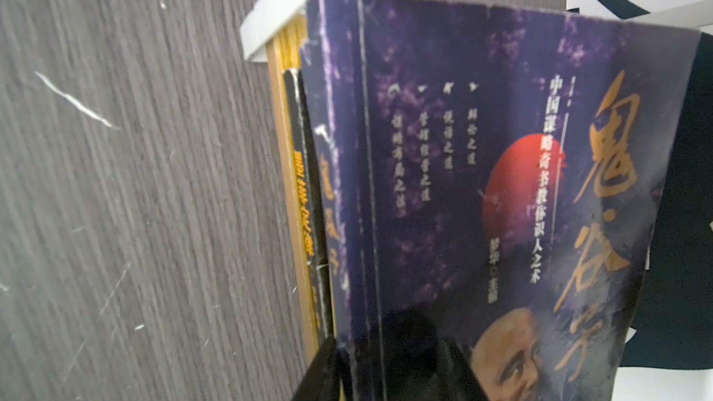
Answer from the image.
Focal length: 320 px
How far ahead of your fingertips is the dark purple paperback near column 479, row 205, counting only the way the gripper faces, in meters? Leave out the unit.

0.008

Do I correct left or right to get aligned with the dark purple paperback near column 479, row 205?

right

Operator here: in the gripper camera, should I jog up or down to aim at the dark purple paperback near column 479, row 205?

up

